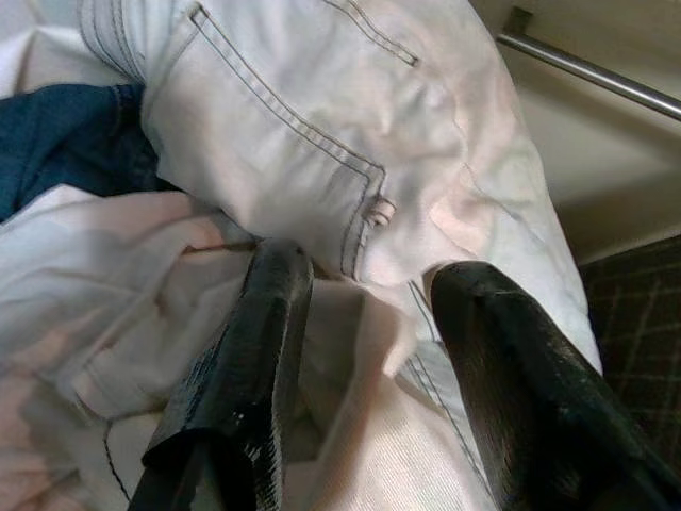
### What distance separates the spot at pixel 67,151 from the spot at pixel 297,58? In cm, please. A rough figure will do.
12

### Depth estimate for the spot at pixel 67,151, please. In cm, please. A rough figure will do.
21

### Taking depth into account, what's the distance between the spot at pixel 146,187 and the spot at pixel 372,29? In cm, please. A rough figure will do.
14

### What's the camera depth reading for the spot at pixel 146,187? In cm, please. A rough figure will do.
22

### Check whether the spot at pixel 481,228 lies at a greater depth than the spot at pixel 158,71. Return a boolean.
true

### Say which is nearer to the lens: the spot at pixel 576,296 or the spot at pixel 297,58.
spot at pixel 297,58

